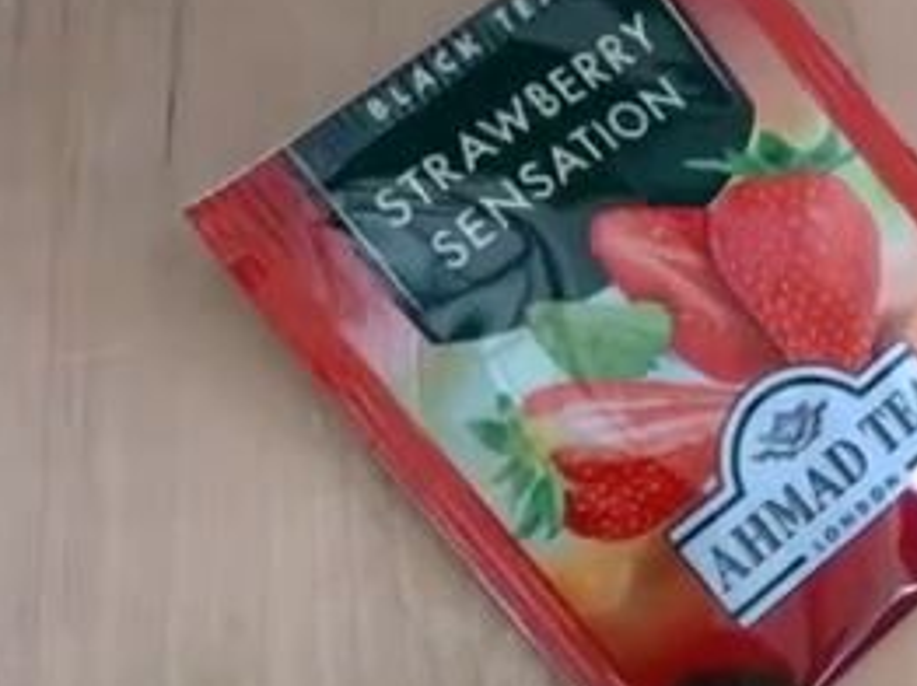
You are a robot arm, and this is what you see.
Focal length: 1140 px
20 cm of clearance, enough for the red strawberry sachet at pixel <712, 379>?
yes
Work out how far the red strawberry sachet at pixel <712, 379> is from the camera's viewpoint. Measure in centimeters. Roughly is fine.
11 cm
